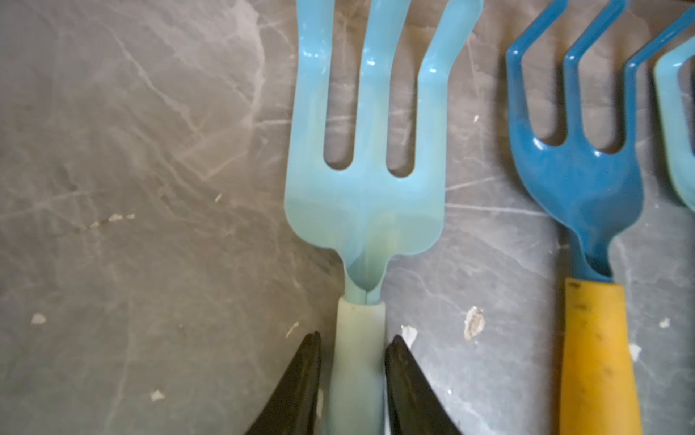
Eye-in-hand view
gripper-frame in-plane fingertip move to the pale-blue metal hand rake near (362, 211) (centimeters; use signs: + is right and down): (+0.5, -4.5)
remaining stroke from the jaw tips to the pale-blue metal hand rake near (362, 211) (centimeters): 2.3
